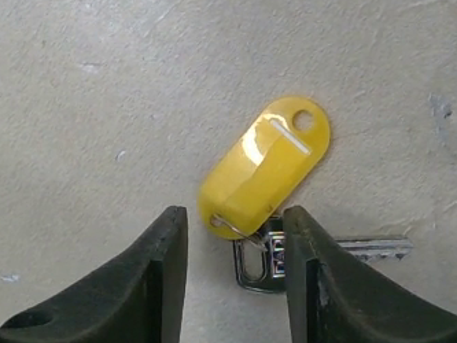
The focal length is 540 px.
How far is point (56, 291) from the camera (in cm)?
17.9
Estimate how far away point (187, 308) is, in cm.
17.3
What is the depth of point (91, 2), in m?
0.163
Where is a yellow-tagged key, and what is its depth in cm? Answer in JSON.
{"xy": [286, 142], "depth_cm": 15.8}
